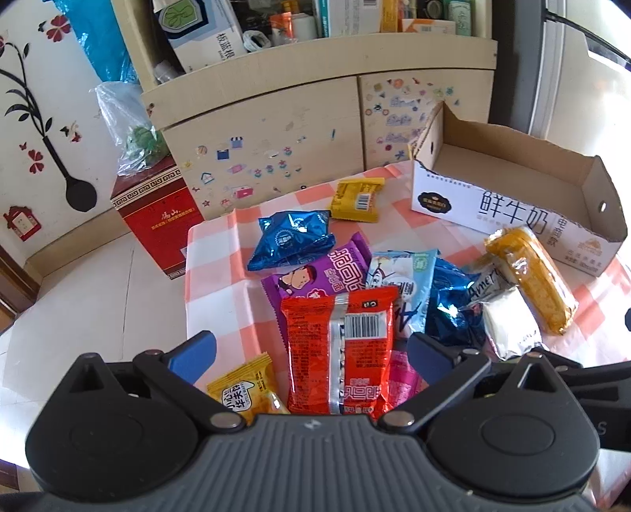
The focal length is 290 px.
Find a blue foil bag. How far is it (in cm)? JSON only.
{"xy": [294, 237], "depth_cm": 30.2}
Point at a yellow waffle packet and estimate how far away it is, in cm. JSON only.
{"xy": [353, 199], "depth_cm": 36.6}
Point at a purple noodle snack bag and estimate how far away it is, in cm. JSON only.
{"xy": [340, 271], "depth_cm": 27.1}
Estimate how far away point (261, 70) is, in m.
0.296
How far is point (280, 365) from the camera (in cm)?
25.4
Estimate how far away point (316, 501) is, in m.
0.037
